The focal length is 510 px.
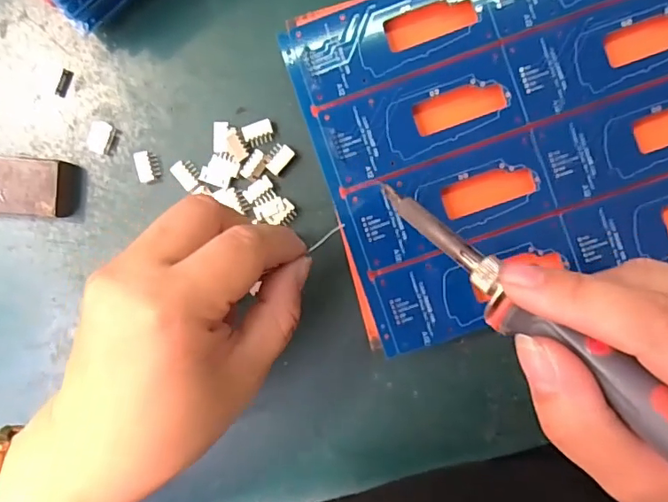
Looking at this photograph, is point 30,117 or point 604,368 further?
point 30,117

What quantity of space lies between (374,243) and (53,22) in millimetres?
205

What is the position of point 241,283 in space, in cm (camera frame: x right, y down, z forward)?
(-3.3, 1.1, 17.8)

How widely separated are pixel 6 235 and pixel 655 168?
12.78 inches

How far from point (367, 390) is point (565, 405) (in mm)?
126

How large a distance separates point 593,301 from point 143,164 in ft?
0.70

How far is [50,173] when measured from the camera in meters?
0.25

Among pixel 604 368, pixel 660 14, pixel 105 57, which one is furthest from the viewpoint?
pixel 105 57

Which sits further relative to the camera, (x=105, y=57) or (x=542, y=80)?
(x=105, y=57)

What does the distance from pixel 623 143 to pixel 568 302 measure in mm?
121

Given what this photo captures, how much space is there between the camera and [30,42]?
10.37 inches

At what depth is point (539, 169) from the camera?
0.774ft

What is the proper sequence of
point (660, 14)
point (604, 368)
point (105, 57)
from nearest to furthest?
point (604, 368) → point (660, 14) → point (105, 57)

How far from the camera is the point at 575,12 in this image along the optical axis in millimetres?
233

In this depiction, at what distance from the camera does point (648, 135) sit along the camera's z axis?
235mm

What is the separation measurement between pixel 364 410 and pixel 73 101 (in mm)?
223

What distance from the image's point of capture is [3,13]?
26.3cm

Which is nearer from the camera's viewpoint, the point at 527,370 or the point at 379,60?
the point at 527,370

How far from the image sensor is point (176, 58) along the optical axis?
26.1 centimetres

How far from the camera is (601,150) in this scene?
235 mm

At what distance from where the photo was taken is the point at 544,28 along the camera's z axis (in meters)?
0.23

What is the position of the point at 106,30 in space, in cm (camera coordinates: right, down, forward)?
(-12.0, -11.6, 26.2)

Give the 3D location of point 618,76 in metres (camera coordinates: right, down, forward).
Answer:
(0.126, -0.078, 0.234)
